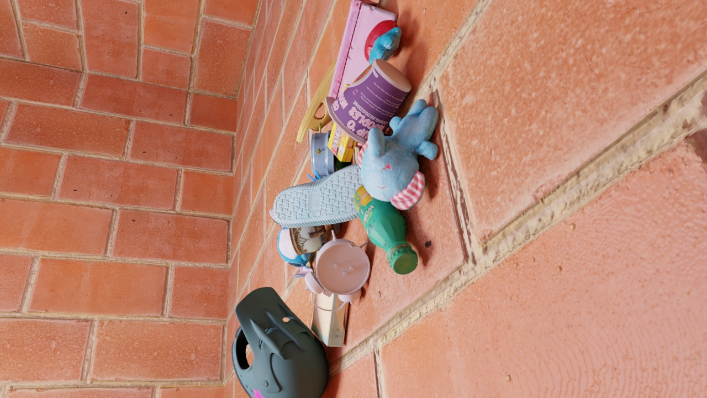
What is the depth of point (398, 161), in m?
0.772
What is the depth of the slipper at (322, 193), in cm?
104.8
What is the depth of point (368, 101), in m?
0.864
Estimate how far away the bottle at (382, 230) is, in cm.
86.3
